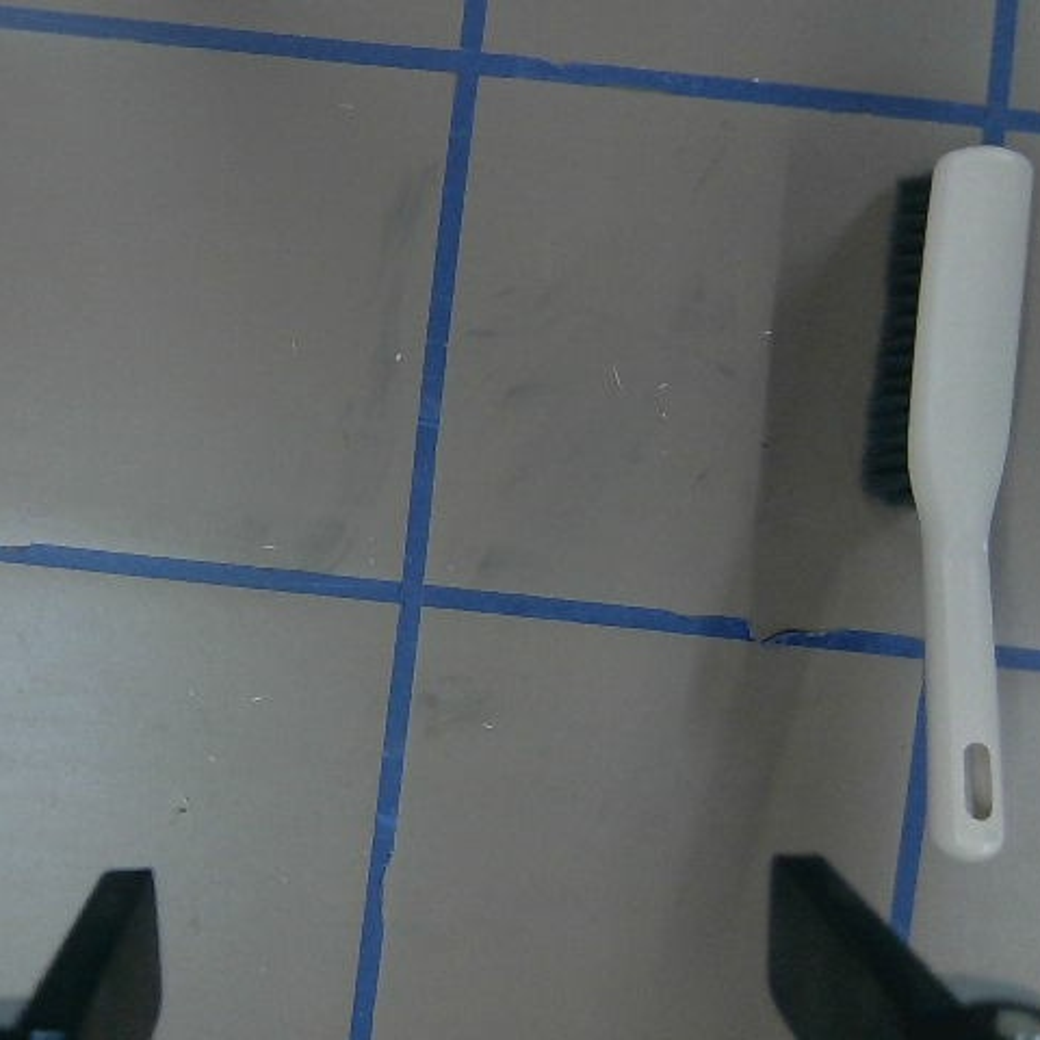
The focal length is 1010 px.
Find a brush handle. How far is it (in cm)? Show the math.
Pixel: (980, 185)
Opposite edges: (946, 849), (976, 148)
Size in the image = sqrt((976 - 946)^2 + (849 - 148)^2) = 702 px
Physical size: about 27.0 cm
Depth = focal length * physical size / size in the image = 1010 * 27.0 / 702 = 38.8 cm
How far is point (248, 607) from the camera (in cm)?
45.5
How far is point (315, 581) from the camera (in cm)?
45.5
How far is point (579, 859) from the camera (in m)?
0.46
